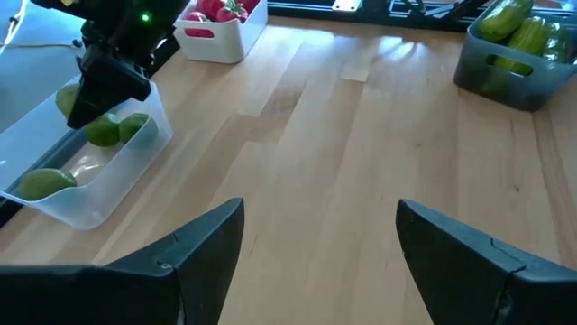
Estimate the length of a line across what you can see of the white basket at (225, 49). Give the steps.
True size ≈ 17.2 cm
Opposite edges: (174, 34), (261, 31)
Size in the image = √((261 − 174)² + (34 − 31)²) = 87 px
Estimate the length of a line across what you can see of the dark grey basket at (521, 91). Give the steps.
True size ≈ 13.9 cm
Opposite edges: (466, 34), (546, 99)
Size in the image = √((546 − 466)² + (99 − 34)²) = 103 px
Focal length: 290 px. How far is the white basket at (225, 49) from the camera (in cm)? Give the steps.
Depth = focal length × true size ÷ size in the image = 290 × 17.2 ÷ 87 = 57.3 cm
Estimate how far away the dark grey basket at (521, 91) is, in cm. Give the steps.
Depth = focal length × true size ÷ size in the image = 290 × 13.9 ÷ 103 = 39.1 cm
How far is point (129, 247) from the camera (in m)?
0.336
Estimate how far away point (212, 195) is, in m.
0.373
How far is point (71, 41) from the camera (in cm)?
272.1
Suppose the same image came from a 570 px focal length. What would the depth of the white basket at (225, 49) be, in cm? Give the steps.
Depth = focal length × true size ÷ size in the image = 570 × 17.2 ÷ 87 = 112.7 cm
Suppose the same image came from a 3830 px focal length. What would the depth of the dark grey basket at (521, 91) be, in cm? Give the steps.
Depth = focal length × true size ÷ size in the image = 3830 × 13.9 ÷ 103 = 516.9 cm
